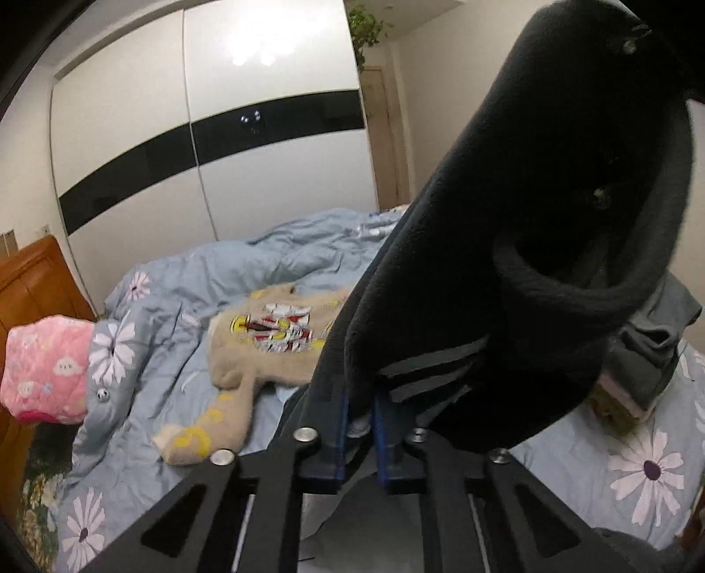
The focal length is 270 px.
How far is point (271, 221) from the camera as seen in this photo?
1539 mm

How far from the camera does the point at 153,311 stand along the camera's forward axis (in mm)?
585

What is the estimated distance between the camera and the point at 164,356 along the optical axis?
0.56 meters

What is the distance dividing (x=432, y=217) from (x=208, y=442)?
17.50 inches

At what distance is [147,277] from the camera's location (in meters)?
0.72

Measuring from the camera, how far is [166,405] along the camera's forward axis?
45.2 cm

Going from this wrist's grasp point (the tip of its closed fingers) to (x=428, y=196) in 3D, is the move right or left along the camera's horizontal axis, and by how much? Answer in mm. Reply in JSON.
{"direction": "right", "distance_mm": 22}

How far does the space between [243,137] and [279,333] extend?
1.33 m

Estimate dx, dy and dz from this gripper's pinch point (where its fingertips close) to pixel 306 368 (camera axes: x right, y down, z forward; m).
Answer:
(-0.092, 0.077, 0.362)

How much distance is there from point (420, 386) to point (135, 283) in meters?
0.98

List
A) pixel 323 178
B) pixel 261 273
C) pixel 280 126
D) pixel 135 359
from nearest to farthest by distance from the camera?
pixel 135 359 → pixel 261 273 → pixel 280 126 → pixel 323 178

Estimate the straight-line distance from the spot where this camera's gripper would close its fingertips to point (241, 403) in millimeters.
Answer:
379

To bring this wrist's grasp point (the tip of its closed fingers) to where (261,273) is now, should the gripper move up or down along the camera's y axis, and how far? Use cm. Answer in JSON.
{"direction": "up", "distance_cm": 14.1}

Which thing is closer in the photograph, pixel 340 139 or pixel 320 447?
pixel 320 447

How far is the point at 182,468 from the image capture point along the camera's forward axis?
0.34m

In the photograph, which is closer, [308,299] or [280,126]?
[308,299]

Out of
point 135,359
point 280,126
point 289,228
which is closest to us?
point 135,359

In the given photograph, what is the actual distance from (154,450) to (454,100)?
310.9 centimetres

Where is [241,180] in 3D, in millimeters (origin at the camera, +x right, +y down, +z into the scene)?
(-666, -748, 1358)

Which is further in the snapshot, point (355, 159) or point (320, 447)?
point (355, 159)

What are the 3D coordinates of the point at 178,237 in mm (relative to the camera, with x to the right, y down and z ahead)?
(-1076, -429, 1350)

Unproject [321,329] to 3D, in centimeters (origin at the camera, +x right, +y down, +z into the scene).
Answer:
(-7.2, 4.4, 56.9)

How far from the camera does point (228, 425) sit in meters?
0.39

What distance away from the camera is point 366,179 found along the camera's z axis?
5.341 feet

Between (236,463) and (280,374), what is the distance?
0.43 meters

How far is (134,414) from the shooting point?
1.271 ft

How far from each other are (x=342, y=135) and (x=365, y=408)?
1.74 m
